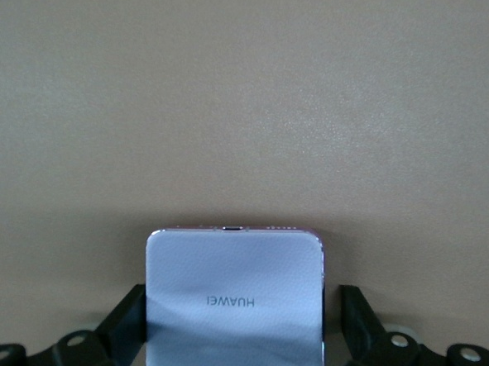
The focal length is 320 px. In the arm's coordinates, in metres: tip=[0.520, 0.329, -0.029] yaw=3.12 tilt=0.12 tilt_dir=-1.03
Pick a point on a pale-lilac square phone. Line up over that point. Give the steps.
Pale-lilac square phone: pixel (233, 299)
Going straight down, the gripper lands at: (247, 292)
Gap right in the image ≈ 0.000 m
Gap up in the image ≈ 0.011 m (as if seen from straight overhead; perspective puts the point's pixel below the landing spot)
Image right, in the arm's axes = (cos(yaw), sin(yaw)) = (cos(3.12), sin(3.12)) = (-1.000, 0.022)
Image up, in the arm's axes = (-sin(yaw), cos(yaw)) = (-0.022, -1.000)
Move = gap right × image right + gap up × image up = 0.000 × (-1.000, 0.022) + 0.011 × (-0.022, -1.000) = (0.000, -0.011) m
Target = tip + move = (0.520, 0.329) + (0.000, -0.011) = (0.520, 0.318) m
Length of the move = √(0.000² + (-0.011)²) = 0.011 m
Lined up already (within 0.02 m)? 0.011 < 0.02, so yes
